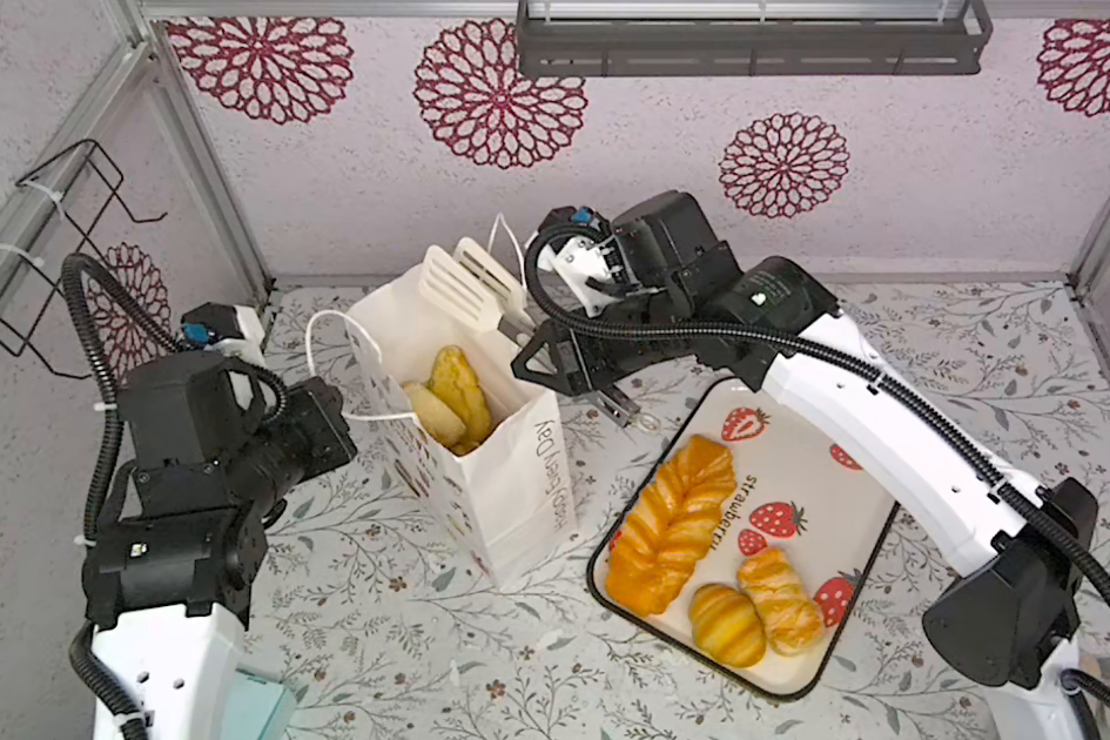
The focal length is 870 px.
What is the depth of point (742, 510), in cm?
100.8
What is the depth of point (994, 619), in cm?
52.1
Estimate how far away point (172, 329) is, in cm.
106.8
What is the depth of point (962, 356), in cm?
115.8
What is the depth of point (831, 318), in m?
0.58
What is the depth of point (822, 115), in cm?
109.1
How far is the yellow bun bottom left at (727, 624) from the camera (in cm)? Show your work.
Edges: (695, 592), (759, 657)
True size: about 8.9 cm
Size in the image = sqrt((759 - 695)^2 + (657 - 592)^2) = 91 px
Depth = focal length * true size / size in the image = 870 * 8.9 / 91 = 85.1 cm
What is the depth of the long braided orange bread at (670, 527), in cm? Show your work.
Edges: (621, 612), (720, 442)
True size: about 22.8 cm
Size in the image = sqrt((720 - 621)^2 + (612 - 442)^2) = 197 px
Depth = focal length * true size / size in the image = 870 * 22.8 / 197 = 100.7 cm
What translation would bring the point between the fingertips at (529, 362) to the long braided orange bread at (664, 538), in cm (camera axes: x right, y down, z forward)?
12.6, 19.2, 17.8
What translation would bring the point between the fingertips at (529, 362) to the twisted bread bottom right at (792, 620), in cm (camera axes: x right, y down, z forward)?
25.3, 26.0, 10.4
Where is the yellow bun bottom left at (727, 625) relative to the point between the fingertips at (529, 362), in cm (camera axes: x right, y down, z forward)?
18.7, 26.3, 9.7
